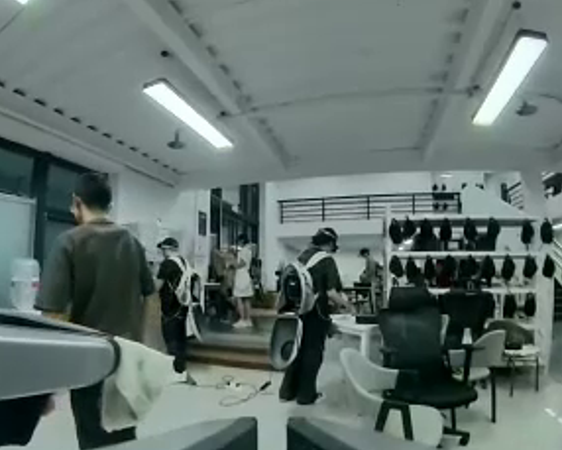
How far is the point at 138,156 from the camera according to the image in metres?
3.87

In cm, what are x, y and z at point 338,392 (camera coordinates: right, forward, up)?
(58.9, 258.0, -163.3)

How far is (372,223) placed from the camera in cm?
480.3

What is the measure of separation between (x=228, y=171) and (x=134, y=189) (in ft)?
4.60

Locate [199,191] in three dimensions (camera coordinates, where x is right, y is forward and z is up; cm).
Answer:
(-131.1, 470.9, 56.0)

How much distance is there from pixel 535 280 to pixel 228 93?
3.70 meters

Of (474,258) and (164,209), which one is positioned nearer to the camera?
(474,258)

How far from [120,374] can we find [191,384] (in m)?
3.14

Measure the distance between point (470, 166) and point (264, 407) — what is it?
3805 mm

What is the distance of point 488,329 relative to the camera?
265.8cm

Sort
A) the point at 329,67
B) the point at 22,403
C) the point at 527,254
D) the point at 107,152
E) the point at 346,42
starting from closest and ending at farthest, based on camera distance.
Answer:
the point at 22,403 → the point at 346,42 → the point at 329,67 → the point at 527,254 → the point at 107,152

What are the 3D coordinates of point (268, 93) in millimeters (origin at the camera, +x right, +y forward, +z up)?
(-115, 2731, 1246)

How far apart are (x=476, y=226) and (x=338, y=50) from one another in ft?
7.84

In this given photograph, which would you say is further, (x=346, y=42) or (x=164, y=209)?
(x=164, y=209)

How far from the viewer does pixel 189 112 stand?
232.4 centimetres

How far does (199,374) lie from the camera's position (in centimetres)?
303.8

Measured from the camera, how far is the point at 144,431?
1.70 meters

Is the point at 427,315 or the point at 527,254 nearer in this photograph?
the point at 427,315

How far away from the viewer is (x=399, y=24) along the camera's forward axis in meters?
1.83

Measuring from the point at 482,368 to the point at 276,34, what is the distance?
9.312 feet

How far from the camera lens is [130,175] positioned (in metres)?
3.81

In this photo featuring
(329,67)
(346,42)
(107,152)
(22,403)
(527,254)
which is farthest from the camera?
(107,152)

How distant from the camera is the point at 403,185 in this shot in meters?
5.03
